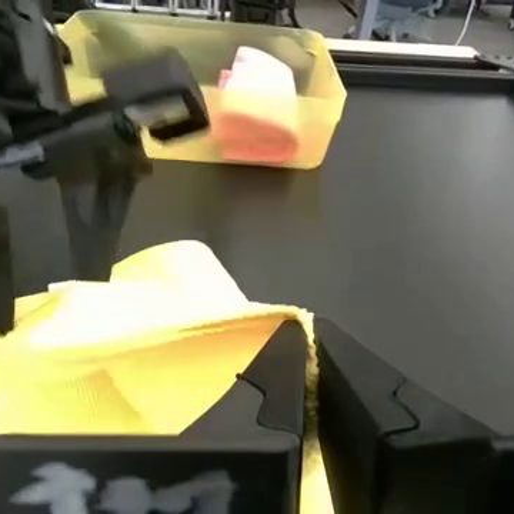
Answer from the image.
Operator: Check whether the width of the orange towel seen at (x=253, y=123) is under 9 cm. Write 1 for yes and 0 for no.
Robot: 1
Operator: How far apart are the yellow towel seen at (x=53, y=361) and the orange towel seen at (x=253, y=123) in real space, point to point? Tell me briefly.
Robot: About 24.3 cm apart.
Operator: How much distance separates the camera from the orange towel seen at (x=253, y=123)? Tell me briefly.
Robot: Close to 37.0 cm.
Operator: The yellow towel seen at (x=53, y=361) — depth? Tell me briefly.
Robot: 20.0 cm or so.
